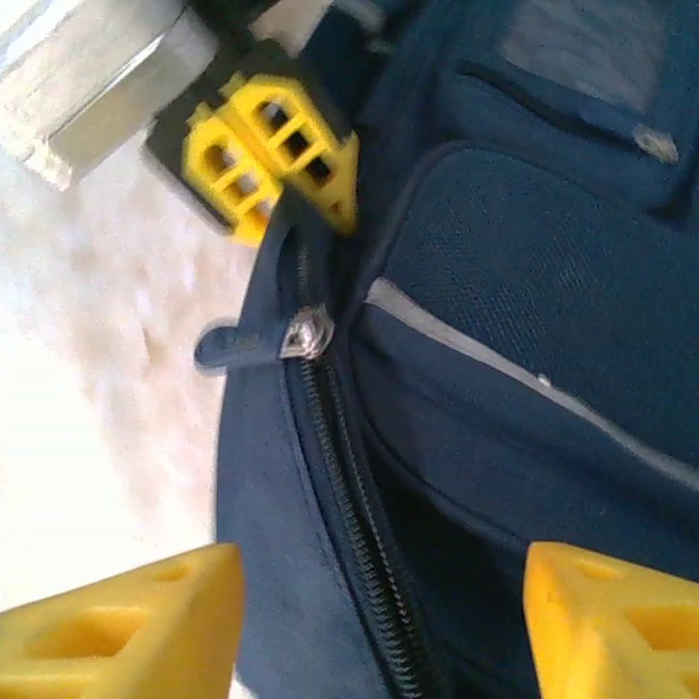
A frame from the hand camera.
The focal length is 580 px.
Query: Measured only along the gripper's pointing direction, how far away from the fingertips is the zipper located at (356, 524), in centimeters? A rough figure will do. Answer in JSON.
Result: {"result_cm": 3}
